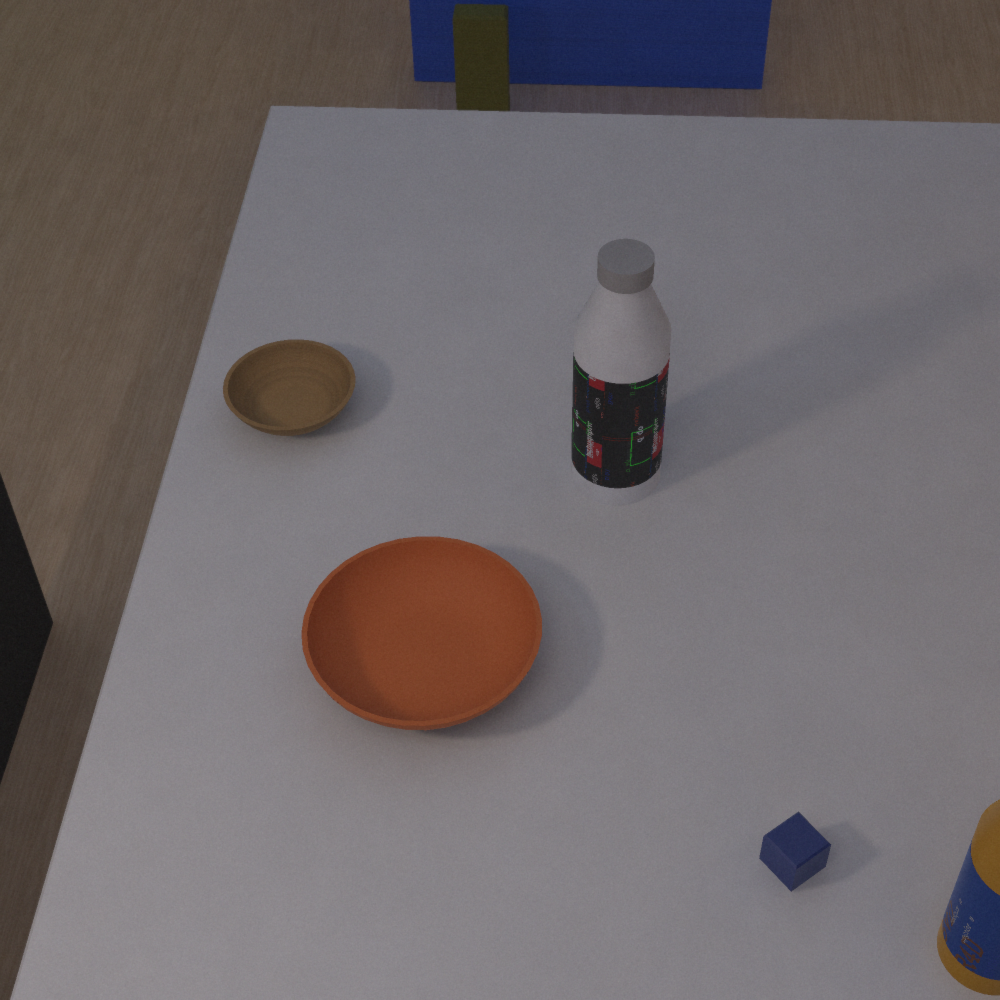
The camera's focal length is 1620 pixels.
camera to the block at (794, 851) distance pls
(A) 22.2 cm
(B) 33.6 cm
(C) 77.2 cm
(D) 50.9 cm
C
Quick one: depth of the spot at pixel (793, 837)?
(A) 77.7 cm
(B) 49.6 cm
A
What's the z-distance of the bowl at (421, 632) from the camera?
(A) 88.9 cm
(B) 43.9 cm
A
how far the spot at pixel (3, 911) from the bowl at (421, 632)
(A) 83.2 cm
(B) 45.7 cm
A
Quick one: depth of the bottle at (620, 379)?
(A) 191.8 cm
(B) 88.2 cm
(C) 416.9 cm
B
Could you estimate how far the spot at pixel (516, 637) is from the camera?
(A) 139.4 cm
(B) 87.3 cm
B
